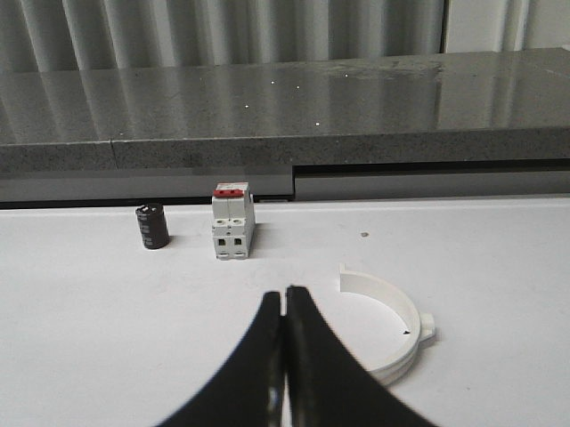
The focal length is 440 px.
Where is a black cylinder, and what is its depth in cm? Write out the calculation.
Position in the image: (151, 218)
Opposite edges: (147, 204), (158, 248)
Apparent size = √((158 − 147)² + (248 − 204)²) = 45 px
Real size ≈ 5.2 cm
Distance from the camera = focal length × real size / apparent size = 440 × 5.2 / 45 = 50.8 cm
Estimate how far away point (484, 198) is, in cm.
57.3
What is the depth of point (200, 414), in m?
0.063
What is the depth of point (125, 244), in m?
0.517
